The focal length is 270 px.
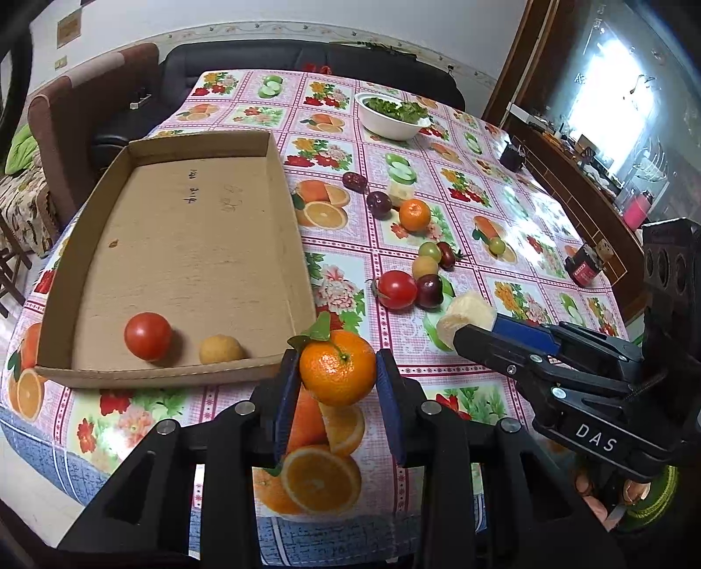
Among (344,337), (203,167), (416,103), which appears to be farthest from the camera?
(416,103)

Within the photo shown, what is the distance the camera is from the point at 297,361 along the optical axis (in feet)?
0.360

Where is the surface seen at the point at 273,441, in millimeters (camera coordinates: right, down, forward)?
(-19, 45, 69)

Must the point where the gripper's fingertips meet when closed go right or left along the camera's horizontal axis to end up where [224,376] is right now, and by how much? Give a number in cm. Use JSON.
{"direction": "left", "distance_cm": 6.3}

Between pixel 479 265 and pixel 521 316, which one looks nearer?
pixel 521 316

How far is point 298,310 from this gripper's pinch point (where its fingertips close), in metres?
0.065

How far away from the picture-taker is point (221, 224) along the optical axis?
23.7cm

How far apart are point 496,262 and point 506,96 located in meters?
1.697

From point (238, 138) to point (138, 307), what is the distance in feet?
0.804

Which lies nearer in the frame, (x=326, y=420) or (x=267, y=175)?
(x=326, y=420)

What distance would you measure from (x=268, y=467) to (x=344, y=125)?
0.519 m

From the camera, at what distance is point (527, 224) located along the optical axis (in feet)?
1.263

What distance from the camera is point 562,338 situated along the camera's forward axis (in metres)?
0.123

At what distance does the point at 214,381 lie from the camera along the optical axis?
0.460 ft

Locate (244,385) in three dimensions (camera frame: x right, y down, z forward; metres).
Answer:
(-0.061, 0.065, 0.163)

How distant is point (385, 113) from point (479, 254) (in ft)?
1.000

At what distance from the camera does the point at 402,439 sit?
0.229 ft

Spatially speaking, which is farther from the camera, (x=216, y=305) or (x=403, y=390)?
(x=216, y=305)

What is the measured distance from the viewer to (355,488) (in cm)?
13.0

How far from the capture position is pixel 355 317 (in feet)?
0.705

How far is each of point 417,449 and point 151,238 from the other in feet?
0.856

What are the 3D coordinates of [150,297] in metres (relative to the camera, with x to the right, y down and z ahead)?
(-0.147, 0.008, 0.177)

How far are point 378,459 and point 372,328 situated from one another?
0.334 ft

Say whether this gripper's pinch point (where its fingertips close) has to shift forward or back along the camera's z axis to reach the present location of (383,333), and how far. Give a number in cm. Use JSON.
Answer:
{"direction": "forward", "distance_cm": 8.1}

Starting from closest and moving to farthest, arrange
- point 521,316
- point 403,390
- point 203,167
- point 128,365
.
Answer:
point 403,390 → point 128,365 → point 521,316 → point 203,167

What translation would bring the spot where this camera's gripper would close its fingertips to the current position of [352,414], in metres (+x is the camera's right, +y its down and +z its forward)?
(0.011, 0.050, 0.035)

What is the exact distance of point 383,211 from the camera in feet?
0.944
